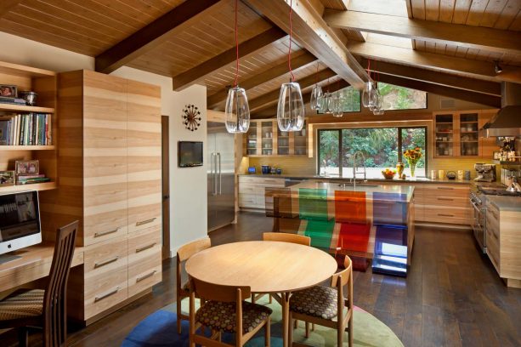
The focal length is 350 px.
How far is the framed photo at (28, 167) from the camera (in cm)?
314.3
